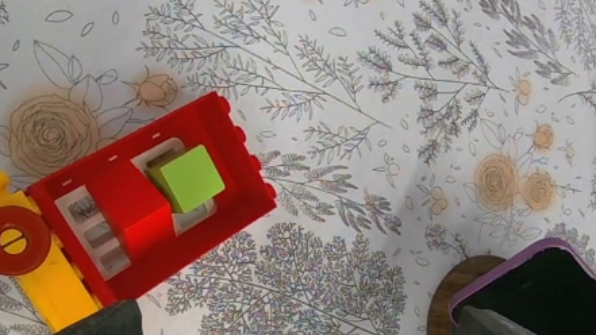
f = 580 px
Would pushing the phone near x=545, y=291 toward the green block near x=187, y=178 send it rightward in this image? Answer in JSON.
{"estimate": "no"}

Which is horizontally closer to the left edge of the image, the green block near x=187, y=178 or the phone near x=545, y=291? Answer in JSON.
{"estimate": "the green block"}

